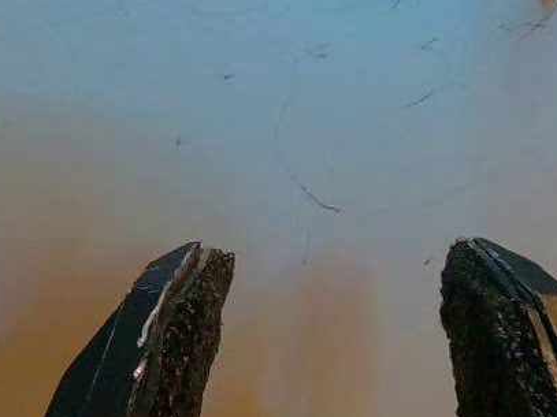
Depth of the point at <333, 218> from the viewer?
Approx. 13.4 cm
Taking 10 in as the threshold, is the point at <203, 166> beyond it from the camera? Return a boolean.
False
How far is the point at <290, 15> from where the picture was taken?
Approx. 12.1 cm
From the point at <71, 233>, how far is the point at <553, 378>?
Approx. 8.7 cm
